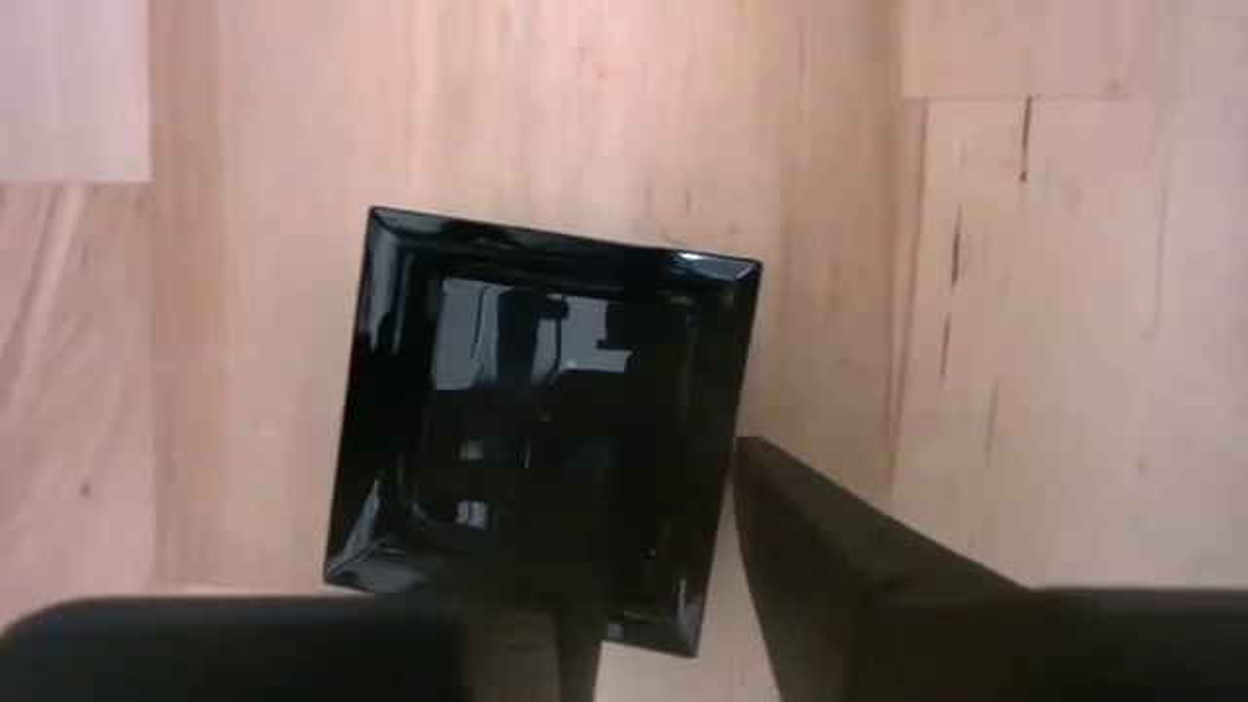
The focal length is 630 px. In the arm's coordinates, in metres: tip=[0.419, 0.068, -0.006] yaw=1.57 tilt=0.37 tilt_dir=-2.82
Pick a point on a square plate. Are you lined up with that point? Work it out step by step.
Square plate: at (537, 422)
Going straight down, the gripper lands at: (679, 461)
Offset right in the picture ≈ -0.023 m
Offset up in the picture ≈ 0.008 m
Picture right, in the arm's axes = (cos(yaw), sin(yaw)) = (cos(1.57), sin(1.57)) = (0.001, 1.000)
Picture up, in the arm's axes = (-sin(yaw), cos(yaw)) = (-1.000, 0.001)
Move = offset right × picture right + offset up × picture up = -0.023 × (0.001, 1.000) + 0.008 × (-1.000, 0.001) = (-0.008, -0.023) m
Goal = tip + move = (0.419, 0.068) + (-0.008, -0.023) = (0.411, 0.045) m
Distance to move = √((-0.008)² + (-0.023)²) = 0.024 m
Lined up (within 0.02 m)? 0.024 ≥ 0.02, so no
